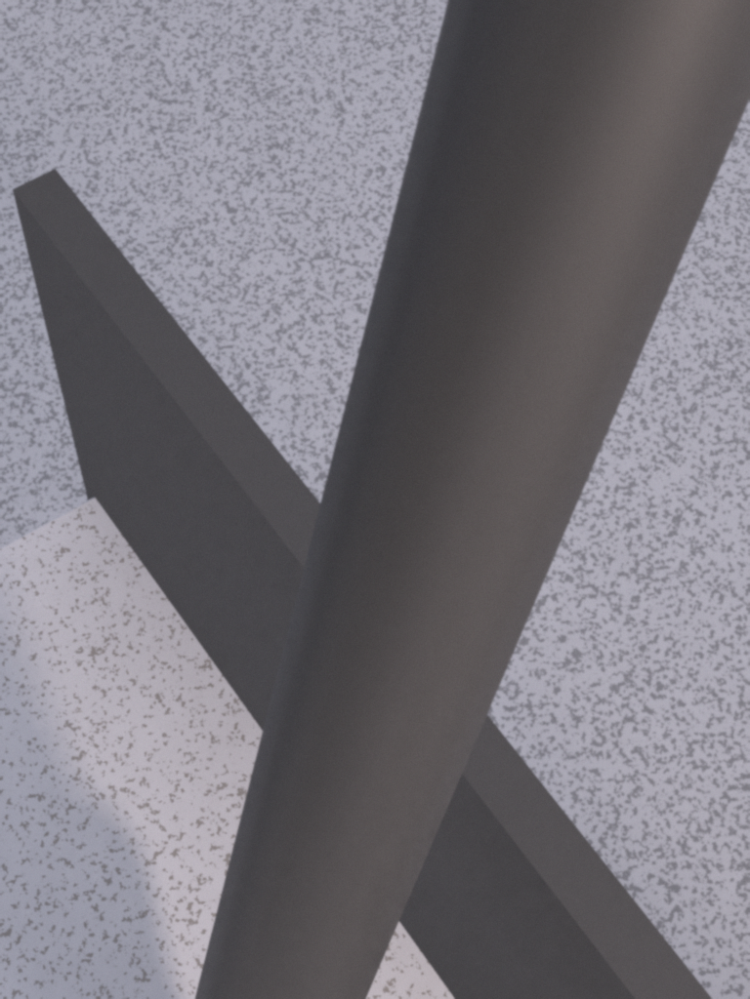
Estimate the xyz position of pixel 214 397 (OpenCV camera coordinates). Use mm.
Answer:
(-61, -39, 770)

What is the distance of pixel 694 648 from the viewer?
1.83 m

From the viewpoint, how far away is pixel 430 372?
34.1cm

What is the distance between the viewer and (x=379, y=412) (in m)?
0.36

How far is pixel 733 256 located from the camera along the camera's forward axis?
2.08 metres

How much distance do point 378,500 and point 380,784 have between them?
0.10 metres

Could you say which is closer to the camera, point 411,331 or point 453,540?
point 411,331

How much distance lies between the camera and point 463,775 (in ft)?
2.24

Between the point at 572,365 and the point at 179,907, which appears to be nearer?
the point at 572,365

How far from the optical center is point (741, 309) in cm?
204.5

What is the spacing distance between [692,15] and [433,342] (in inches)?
3.21

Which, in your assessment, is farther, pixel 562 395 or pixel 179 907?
pixel 179 907

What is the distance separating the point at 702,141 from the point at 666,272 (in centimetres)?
3.4

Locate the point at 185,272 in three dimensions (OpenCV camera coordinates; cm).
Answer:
(-19.5, -23.3, 208.3)

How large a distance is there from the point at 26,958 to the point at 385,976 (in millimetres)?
155

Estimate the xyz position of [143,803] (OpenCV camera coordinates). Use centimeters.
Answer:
(-10.4, 13.7, 91.2)

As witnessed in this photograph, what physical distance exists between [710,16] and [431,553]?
13.2 centimetres

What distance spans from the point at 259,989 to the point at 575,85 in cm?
33.1

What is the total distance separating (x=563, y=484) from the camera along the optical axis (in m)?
0.37

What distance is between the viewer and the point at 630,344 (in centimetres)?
33.9

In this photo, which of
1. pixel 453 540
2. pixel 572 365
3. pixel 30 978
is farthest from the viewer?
pixel 30 978

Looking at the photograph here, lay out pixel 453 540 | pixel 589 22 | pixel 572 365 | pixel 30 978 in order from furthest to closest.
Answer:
pixel 30 978 → pixel 453 540 → pixel 572 365 → pixel 589 22

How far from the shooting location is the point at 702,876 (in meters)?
1.71
